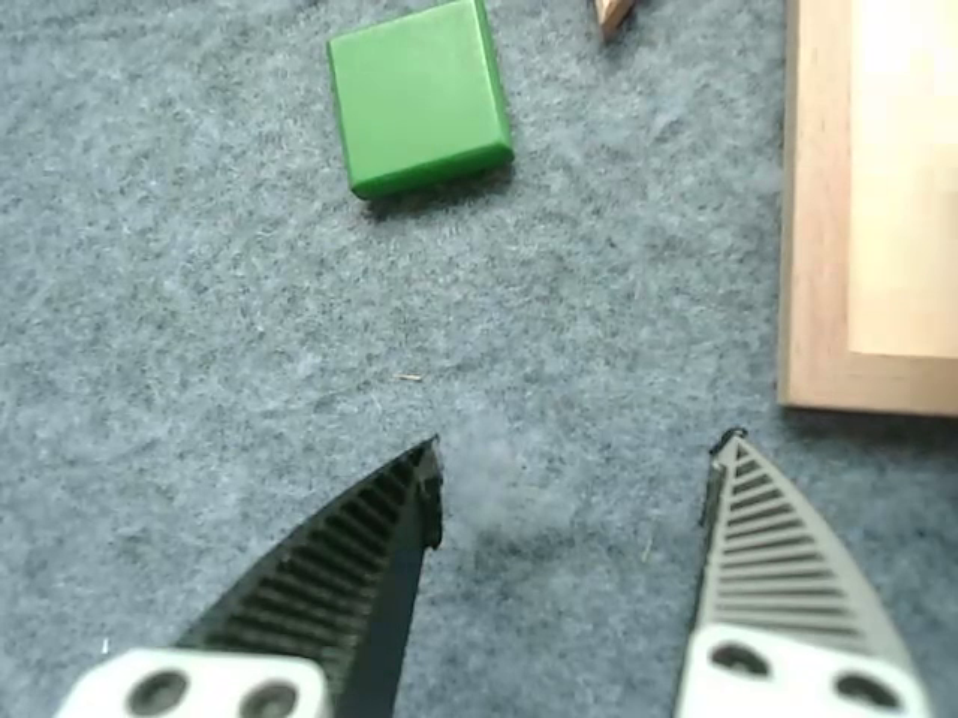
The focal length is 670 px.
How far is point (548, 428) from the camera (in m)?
0.14
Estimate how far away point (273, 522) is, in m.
0.15
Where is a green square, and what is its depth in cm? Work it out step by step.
Position in the image: (416, 89)
Opposite edges: (339, 115), (499, 80)
Size in pixels = sqrt((499 - 339)^2 + (115 - 80)^2) = 164 px
Actual size ≈ 3.5 cm
Depth = focal length * actual size / size in pixels = 670 * 3.5 / 164 = 14.3 cm
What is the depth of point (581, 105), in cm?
14.3
